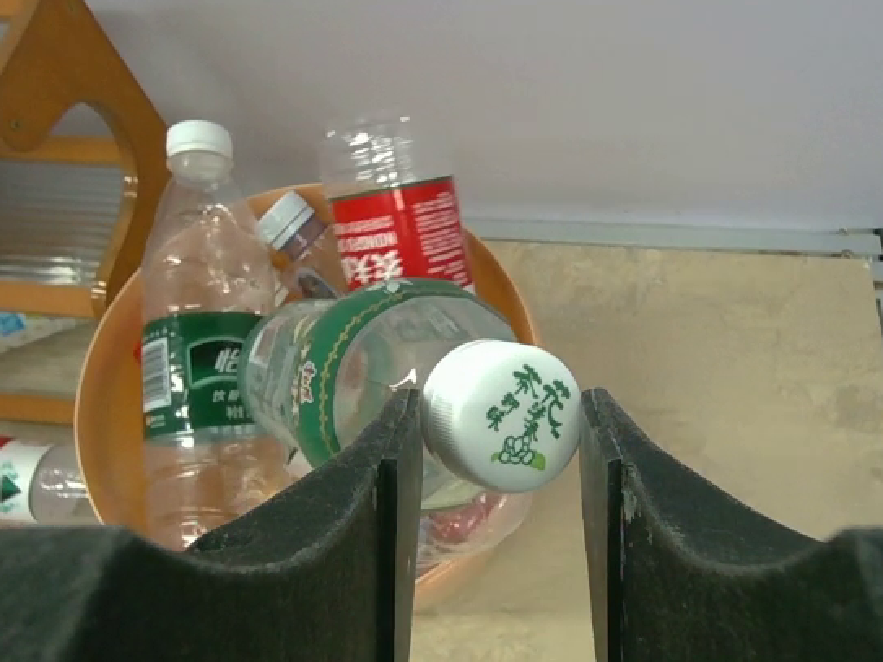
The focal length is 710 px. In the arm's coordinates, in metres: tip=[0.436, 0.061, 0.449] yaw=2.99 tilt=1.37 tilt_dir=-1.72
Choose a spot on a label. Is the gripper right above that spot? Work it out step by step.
Label: at (399, 235)
Where the gripper would land: (503, 400)
Gap right in the image ≈ -0.048 m
Gap up in the image ≈ 0.114 m
Image right, in the arm's axes = (cos(yaw), sin(yaw)) = (cos(2.99), sin(2.99)) = (-0.989, 0.151)
Image up, in the arm's axes = (-sin(yaw), cos(yaw)) = (-0.151, -0.989)
Move = gap right × image right + gap up × image up = -0.048 × (-0.989, 0.151) + 0.114 × (-0.151, -0.989) = (0.030, -0.120) m
Target = tip + move = (0.436, 0.061) + (0.030, -0.120) = (0.466, -0.059) m
Length of the move = √(0.030² + (-0.120)²) = 0.124 m
Lined up (within 0.02 m)? 0.124 ≥ 0.02, so no
